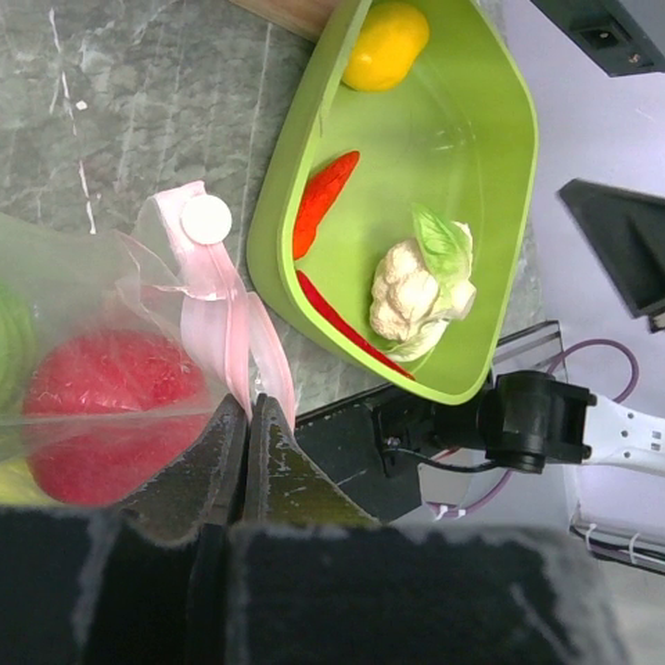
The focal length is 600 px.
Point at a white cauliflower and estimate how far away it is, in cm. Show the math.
Location: (423, 290)
Opposite edges: (392, 339), (463, 225)
Size in pixels = √((463 - 392)² + (339 - 225)²) = 134 px
Real size ≈ 11.2 cm
Distance from the camera = focal length × real size / size in pixels = 600 × 11.2 / 134 = 50.1 cm
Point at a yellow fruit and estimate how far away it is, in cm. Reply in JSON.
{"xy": [394, 31], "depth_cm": 50.8}
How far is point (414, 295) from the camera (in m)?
0.499
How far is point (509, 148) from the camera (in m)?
0.631
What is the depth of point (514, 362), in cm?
73.5
